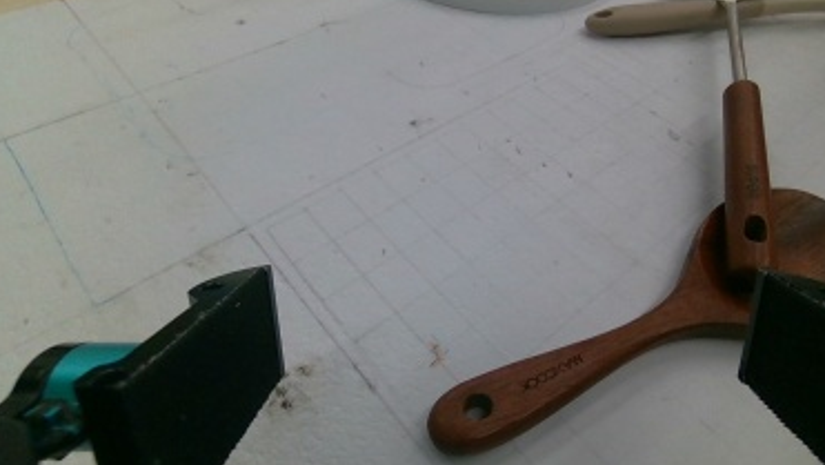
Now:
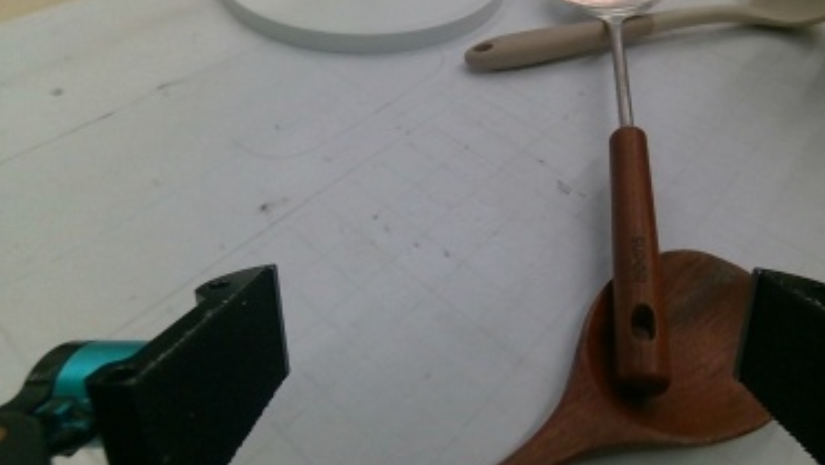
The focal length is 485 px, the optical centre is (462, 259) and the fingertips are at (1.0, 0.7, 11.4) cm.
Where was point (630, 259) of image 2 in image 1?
[743, 181]
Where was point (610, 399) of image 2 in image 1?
[720, 290]
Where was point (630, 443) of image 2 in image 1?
[737, 325]
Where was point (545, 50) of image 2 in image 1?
[660, 21]
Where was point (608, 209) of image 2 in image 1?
[720, 146]
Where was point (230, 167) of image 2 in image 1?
[383, 90]
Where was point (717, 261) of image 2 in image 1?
[821, 202]
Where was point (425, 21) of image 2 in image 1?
out of view
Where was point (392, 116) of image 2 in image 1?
[520, 65]
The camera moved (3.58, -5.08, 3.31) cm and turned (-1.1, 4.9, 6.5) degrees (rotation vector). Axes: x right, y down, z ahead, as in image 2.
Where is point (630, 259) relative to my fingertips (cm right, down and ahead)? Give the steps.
Same point in image 1: (743, 181)
Lens distortion: small
Without the rotation = (743, 181) rotated by (1.1, -4.9, -6.5) degrees = (681, 147)
Shift in y = 147 - 259 = -112 px
Pixels from centre = 147 - 259 = -112 px
Depth = (focal length · move down - pixels from centre · move ahead) / shift = (485 · (-5.08) - (-112) · 3.31) / (-112) = (-2463.8 - (-370.72)) / (-112) = -2093.08 / (-112) = 18.7 cm
Right of the camera = (x - centre x) · depth / focal length = (630 - 462) · 18.7 / 485 = 6.5 cm
Down from the camera = (y - centre y) · depth / focal length = (259 - 259) · 18.7 / 485 = 0.0 cm
Offset = (right, down, depth) - fingertips = (6.5, 0.0, 18.7) - (1.0, 0.7, 11.4) = (5.5, -0.7, 7.3) cm
Between the fingers? no
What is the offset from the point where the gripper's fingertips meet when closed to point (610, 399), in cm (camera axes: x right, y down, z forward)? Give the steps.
Same point in image 1: (720, 290)
Lens distortion: small
Without the rotation = (720, 290) rotated by (1.1, -4.9, -6.5) degrees = (670, 254)
Shift in y = 254 - 399 = -145 px
Pixels from centre = 254 - 259 = -5 px
Depth = (focal length · move down - pixels from centre · move ahead) / shift = (485 · (-5.08) - (-5) · 3.31) / (-145) = (-2463.8 - (-16.55)) / (-145) = -2447.25 / (-145) = 16.9 cm
Right of the camera = (x - centre x) · depth / focal length = (610 - 462) · 16.9 / 485 = 5.2 cm
Down from the camera = (y - centre y) · depth / focal length = (399 - 259) · 16.9 / 485 = 4.9 cm
Offset = (right, down, depth) - fingertips = (5.2, 4.9, 16.9) - (1.0, 0.7, 11.4) = (4.2, 4.2, 5.5) cm
Between the fingers? no
